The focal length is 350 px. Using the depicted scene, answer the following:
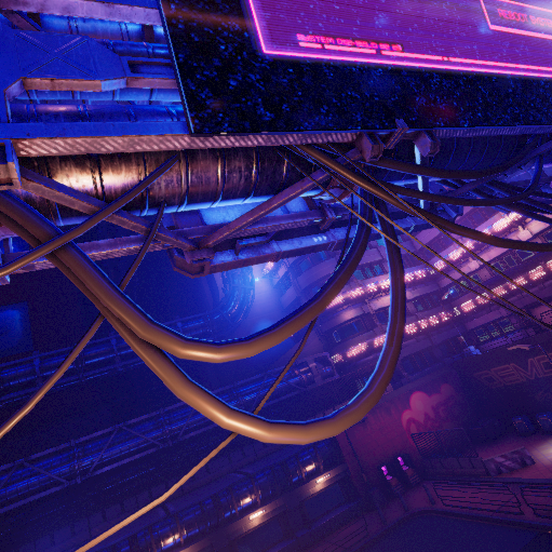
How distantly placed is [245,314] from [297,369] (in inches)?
257

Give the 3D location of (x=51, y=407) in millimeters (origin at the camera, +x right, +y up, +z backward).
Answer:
(-20243, -11825, -29813)

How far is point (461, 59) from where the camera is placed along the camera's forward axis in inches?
219

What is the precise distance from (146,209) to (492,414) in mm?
34885

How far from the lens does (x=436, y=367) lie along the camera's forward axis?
106ft

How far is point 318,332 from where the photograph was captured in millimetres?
33935

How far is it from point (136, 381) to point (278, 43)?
142 ft

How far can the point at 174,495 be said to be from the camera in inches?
807

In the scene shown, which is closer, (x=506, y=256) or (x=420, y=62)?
(x=420, y=62)

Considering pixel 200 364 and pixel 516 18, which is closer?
pixel 516 18

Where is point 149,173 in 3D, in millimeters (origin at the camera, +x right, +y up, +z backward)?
(-1478, 1194, -3900)

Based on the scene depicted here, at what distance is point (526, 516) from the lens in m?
16.5

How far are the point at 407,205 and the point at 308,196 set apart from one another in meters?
2.10

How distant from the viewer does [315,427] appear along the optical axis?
340 centimetres

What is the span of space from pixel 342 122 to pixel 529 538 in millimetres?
19339

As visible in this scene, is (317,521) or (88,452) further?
(317,521)

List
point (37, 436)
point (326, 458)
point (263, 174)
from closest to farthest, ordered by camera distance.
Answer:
1. point (263, 174)
2. point (326, 458)
3. point (37, 436)

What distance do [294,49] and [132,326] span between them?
362 cm

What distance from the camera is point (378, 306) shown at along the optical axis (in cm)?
3314

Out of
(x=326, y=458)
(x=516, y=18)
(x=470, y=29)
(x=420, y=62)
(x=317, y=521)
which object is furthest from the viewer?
(x=326, y=458)

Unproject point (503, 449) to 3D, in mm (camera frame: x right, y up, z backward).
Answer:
(15720, -12072, -25455)

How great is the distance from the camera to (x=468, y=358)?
31297mm

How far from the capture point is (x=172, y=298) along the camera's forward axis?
5217 cm
